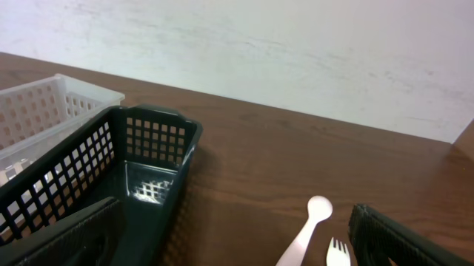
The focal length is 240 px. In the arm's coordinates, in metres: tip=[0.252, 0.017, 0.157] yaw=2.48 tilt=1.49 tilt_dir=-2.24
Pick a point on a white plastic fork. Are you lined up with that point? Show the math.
White plastic fork: pixel (335, 254)
Where the gripper would land if it went straight down: below the picture
Gap right in the picture ≈ 0.135 m
Gap up in the picture ≈ 0.106 m
Picture right, in the arm's axes = (cos(yaw), sin(yaw)) = (cos(2.48), sin(2.48)) = (-0.789, 0.614)
Picture up, in the arm's axes = (-sin(yaw), cos(yaw)) = (-0.614, -0.789)
Move = gap right × picture right + gap up × picture up = 0.135 × (-0.789, 0.614) + 0.106 × (-0.614, -0.789) = (-0.172, -0.001) m
New position = tip + move = (0.252, 0.017) + (-0.172, -0.001) = (0.080, 0.016) m
Distance to move = √((-0.172)² + (-0.001)²) = 0.172 m
Lined up (within 0.02 m)? 0.172 ≥ 0.02, so no
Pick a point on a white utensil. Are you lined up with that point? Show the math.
White utensil: pixel (320, 207)
Where the gripper would land if it went straight down: below the picture
Gap right in the picture ≈ 0.141 m
Gap up in the picture ≈ 0.181 m
Picture right, in the arm's axes = (cos(yaw), sin(yaw)) = (cos(2.48), sin(2.48)) = (-0.789, 0.614)
Picture up, in the arm's axes = (-sin(yaw), cos(yaw)) = (-0.614, -0.789)
Move = gap right × picture right + gap up × picture up = 0.141 × (-0.789, 0.614) + 0.181 × (-0.614, -0.789) = (-0.222, -0.056) m
New position = tip + move = (0.252, 0.017) + (-0.222, -0.056) = (0.030, -0.039) m
Distance to move = √((-0.222)² + (-0.056)²) = 0.229 m
Lined up (within 0.02 m)? 0.229 ≥ 0.02, so no
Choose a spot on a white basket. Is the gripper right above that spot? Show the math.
White basket: pixel (48, 106)
Where the gripper would land if it went straight down: below the picture
Gap right in the picture ≈ -0.264 m
Gap up in the picture ≈ 0.251 m
Picture right, in the arm's axes = (cos(yaw), sin(yaw)) = (cos(2.48), sin(2.48)) = (-0.789, 0.614)
Picture up, in the arm's axes = (-sin(yaw), cos(yaw)) = (-0.614, -0.789)
Move = gap right × picture right + gap up × picture up = -0.264 × (-0.789, 0.614) + 0.251 × (-0.614, -0.789) = (0.054, -0.360) m
New position = tip + move = (0.252, 0.017) + (0.054, -0.360) = (0.306, -0.343) m
Distance to move = √(0.054² + (-0.360)²) = 0.364 m
Lined up (within 0.02 m)? 0.364 ≥ 0.02, so no
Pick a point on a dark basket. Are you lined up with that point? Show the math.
Dark basket: pixel (121, 159)
Where the gripper would land if it went straight down: below the picture
Gap right in the picture ≈ -0.151 m
Gap up in the picture ≈ 0.216 m
Picture right, in the arm's axes = (cos(yaw), sin(yaw)) = (cos(2.48), sin(2.48)) = (-0.789, 0.614)
Picture up, in the arm's axes = (-sin(yaw), cos(yaw)) = (-0.614, -0.789)
Move = gap right × picture right + gap up × picture up = -0.151 × (-0.789, 0.614) + 0.216 × (-0.614, -0.789) = (-0.013, -0.263) m
New position = tip + move = (0.252, 0.017) + (-0.013, -0.263) = (0.239, -0.246) m
Distance to move = √((-0.013)² + (-0.263)²) = 0.263 m
Lined up (within 0.02 m)? 0.263 ≥ 0.02, so no
